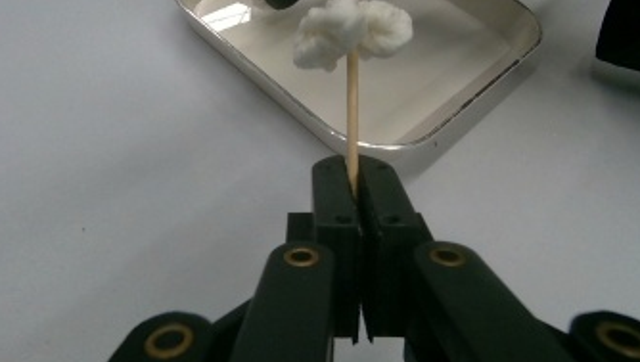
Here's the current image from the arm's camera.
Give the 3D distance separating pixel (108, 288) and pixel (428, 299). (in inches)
4.3 inches

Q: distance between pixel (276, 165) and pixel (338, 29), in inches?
3.7 inches

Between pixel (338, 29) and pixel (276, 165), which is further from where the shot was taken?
Pixel (276, 165)

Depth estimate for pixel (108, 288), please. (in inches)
5.1 inches

